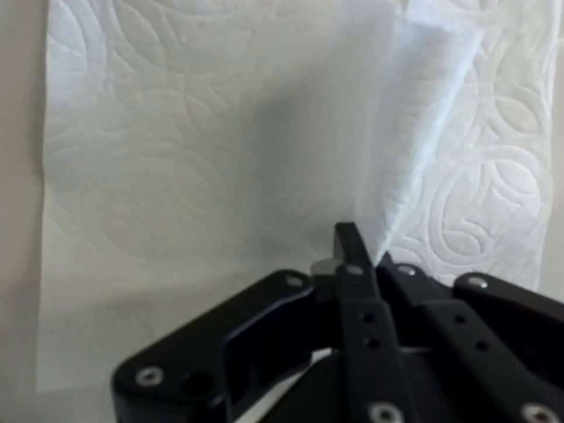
Query: Give the depth of point 163,61 relative to the camera.
Result: The image puts point 163,61 at a depth of 5.7 inches.
Query: Give the depth of point 300,102 relative to the camera.
Result: The image puts point 300,102 at a depth of 6.0 inches.
Query: Give the depth of point 9,366 relative to the camera.
Result: The image puts point 9,366 at a depth of 7.6 inches.
Query: Give the depth of point 503,57 relative to the camera.
Result: The image puts point 503,57 at a depth of 6.3 inches.
